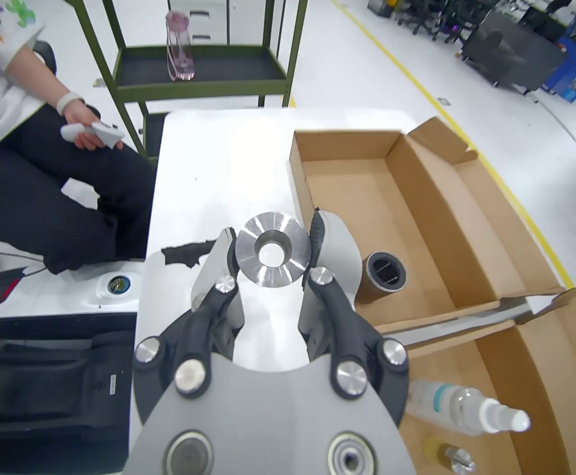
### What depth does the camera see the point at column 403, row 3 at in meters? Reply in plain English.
It's about 2.8 metres away.

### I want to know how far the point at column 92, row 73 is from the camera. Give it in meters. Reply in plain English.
Roughly 1.4 metres from the viewpoint.

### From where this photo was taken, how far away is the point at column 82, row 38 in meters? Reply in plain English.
It's about 1.6 metres away.

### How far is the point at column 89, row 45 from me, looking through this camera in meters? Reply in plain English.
About 0.5 metres.

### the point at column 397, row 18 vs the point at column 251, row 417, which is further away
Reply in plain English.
The point at column 397, row 18 is further away.

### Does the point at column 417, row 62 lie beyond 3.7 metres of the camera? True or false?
False.

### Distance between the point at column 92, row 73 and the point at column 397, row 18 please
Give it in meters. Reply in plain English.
Roughly 4.0 metres in a straight line.

